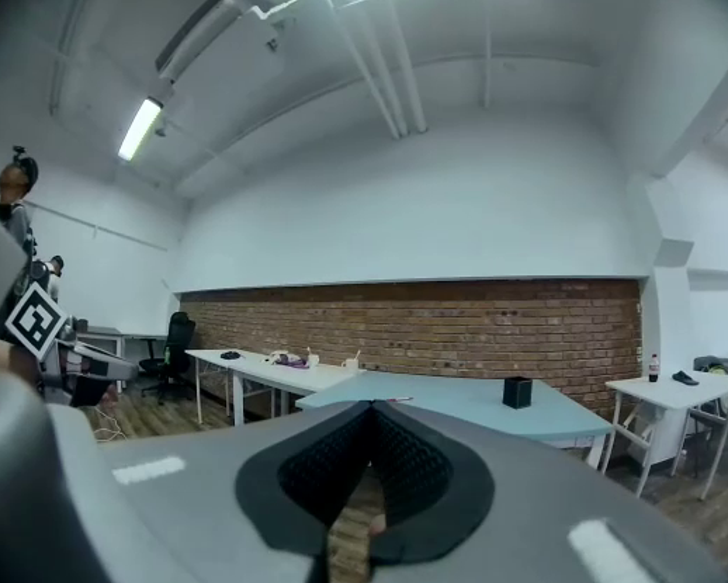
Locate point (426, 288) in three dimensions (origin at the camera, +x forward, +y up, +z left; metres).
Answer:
(1.455, 0.021, -0.439)

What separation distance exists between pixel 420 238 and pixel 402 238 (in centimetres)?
12.8

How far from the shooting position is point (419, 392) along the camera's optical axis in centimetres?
96.8

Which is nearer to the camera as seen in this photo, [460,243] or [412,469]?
[412,469]

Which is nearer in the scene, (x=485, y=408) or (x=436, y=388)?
(x=485, y=408)

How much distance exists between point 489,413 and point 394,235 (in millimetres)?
1216

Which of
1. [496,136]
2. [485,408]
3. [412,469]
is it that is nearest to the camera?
[412,469]

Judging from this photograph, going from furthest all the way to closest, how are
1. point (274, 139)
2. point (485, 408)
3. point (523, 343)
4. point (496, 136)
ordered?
1. point (274, 139)
2. point (496, 136)
3. point (523, 343)
4. point (485, 408)

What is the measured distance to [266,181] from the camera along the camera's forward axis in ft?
7.274

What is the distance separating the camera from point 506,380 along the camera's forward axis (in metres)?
0.746

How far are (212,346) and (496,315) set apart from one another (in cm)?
304.6

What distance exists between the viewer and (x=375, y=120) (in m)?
1.754

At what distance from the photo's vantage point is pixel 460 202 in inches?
52.18

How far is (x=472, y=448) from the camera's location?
57mm

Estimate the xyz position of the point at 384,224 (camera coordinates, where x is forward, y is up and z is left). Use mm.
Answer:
(1523, 497, -147)

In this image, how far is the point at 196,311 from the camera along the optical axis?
2.664m

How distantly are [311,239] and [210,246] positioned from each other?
5.843 ft

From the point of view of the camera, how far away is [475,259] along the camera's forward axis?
1.231m

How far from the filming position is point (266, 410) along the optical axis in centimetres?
179.1

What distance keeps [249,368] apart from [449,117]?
2504 millimetres

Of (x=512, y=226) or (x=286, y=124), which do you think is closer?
(x=512, y=226)

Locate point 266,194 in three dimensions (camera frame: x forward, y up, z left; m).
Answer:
(2.162, 1.083, 1.090)

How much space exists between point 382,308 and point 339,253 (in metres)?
0.538
